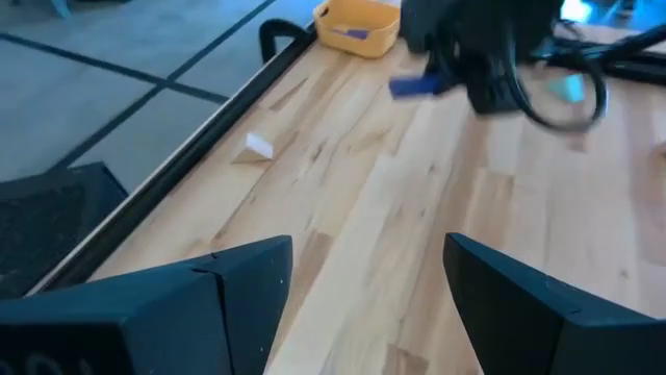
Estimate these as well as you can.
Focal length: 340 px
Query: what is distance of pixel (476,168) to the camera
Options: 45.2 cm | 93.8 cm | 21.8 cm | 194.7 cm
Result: 45.2 cm
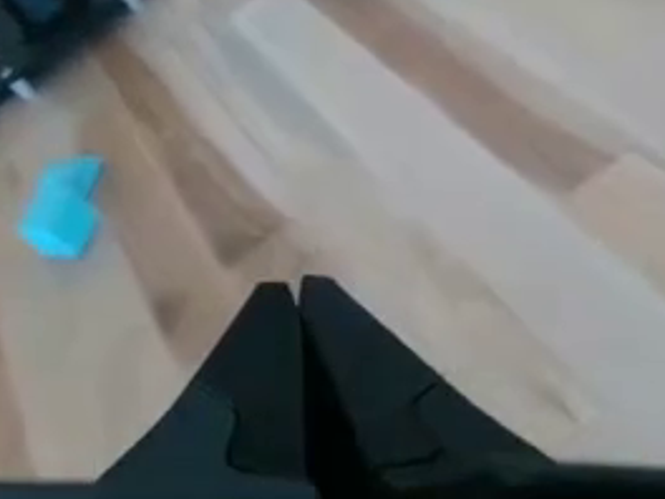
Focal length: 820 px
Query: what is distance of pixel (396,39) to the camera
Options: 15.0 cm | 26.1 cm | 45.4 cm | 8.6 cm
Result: 45.4 cm
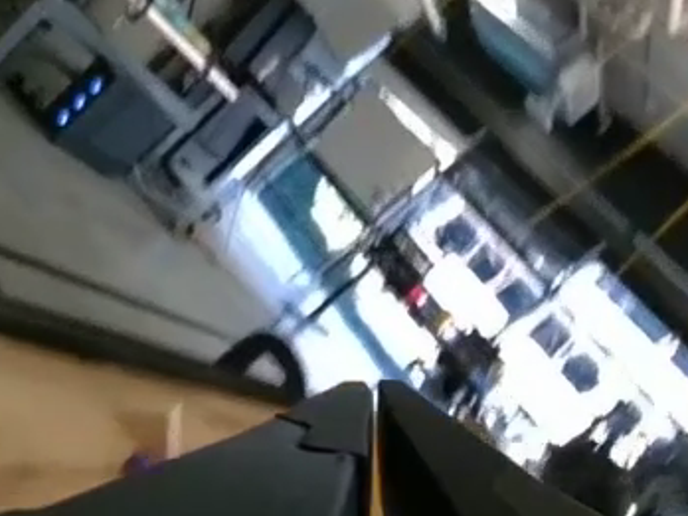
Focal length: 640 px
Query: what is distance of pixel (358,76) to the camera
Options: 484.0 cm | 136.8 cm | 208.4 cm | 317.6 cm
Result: 484.0 cm
